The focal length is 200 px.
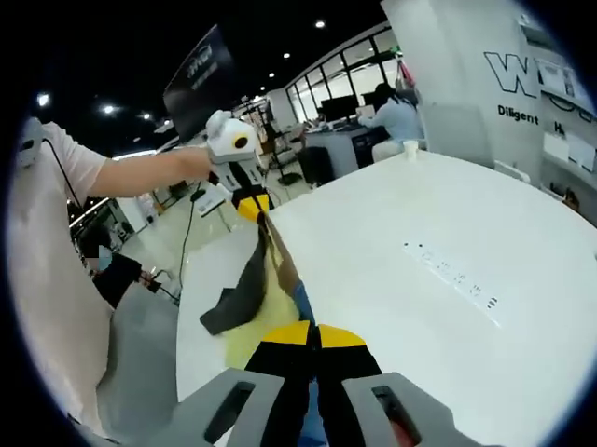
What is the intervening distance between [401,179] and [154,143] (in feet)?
22.254

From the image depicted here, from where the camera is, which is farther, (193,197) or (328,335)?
(193,197)

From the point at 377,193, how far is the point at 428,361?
52.0 cm

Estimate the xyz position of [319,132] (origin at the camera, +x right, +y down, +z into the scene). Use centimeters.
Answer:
(12.8, -134.0, 238.5)

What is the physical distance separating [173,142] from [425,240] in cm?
664.6

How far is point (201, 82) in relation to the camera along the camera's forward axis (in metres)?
0.504

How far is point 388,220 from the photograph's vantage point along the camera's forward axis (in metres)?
0.478

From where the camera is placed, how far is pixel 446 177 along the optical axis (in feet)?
1.837

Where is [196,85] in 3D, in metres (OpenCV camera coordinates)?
(-0.453, -0.593, 0.521)

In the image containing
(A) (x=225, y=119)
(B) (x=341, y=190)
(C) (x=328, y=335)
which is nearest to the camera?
(C) (x=328, y=335)

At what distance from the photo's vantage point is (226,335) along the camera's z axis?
0.337 meters

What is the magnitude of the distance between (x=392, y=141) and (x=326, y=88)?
368.6cm

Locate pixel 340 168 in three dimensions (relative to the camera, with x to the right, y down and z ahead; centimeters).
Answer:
(38.8, -83.8, 242.3)

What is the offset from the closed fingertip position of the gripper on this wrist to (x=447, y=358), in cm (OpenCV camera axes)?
(18.1, 12.1, 5.5)

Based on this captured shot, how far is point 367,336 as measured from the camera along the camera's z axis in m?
0.264

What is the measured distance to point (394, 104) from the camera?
1488 millimetres

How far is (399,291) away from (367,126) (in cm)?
206.0

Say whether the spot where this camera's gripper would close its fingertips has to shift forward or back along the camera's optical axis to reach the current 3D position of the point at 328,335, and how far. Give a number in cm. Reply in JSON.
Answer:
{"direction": "back", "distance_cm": 3.5}

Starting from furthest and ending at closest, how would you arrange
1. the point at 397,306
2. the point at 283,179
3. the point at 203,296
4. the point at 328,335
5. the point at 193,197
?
the point at 283,179 → the point at 193,197 → the point at 203,296 → the point at 397,306 → the point at 328,335

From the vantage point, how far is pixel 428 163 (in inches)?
27.03

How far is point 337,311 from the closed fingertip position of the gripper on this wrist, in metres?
0.213

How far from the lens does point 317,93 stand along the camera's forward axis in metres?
4.483

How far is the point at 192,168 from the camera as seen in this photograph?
0.308 meters

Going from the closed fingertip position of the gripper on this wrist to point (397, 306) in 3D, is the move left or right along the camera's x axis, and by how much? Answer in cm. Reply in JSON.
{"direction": "right", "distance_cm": 13.4}

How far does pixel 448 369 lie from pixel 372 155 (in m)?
2.100

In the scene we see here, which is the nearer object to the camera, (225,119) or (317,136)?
(225,119)

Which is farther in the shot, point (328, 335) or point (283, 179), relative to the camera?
point (283, 179)
